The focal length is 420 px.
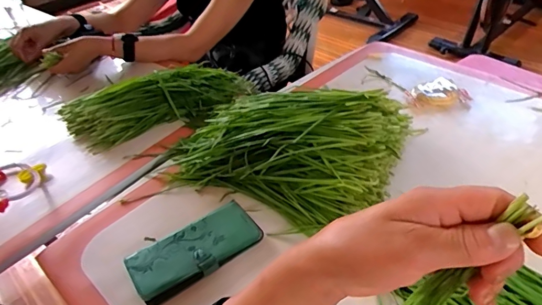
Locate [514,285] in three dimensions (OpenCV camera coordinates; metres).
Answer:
(0.252, 0.137, 0.434)

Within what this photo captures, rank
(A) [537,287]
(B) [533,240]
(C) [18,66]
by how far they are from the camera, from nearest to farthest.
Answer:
1. (B) [533,240]
2. (A) [537,287]
3. (C) [18,66]

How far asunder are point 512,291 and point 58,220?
57.9cm

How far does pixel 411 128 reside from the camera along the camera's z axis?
685 millimetres

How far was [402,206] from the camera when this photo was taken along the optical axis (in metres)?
0.242

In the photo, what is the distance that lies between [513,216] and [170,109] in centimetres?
62.9

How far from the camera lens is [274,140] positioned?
0.577 m

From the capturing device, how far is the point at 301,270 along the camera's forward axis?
0.266 metres

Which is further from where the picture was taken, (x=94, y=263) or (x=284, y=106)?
(x=284, y=106)

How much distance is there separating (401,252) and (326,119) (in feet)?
1.125

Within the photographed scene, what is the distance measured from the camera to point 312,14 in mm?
1201

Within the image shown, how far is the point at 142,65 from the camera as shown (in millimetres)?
941

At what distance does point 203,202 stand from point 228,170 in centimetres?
6.0

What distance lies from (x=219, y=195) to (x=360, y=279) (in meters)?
0.386

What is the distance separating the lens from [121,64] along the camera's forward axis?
957 mm

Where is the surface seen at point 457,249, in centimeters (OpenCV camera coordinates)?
(10.0, 5.2, 22.5)

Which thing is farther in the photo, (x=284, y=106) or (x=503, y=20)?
(x=503, y=20)

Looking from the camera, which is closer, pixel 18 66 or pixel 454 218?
pixel 454 218

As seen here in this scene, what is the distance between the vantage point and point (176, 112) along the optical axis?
76.4cm

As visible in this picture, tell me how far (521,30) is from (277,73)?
6.457 ft

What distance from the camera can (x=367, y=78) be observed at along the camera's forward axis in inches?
32.44

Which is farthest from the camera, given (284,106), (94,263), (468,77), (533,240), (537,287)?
(468,77)

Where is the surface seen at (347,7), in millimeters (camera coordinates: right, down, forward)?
(502, -953, 2760)
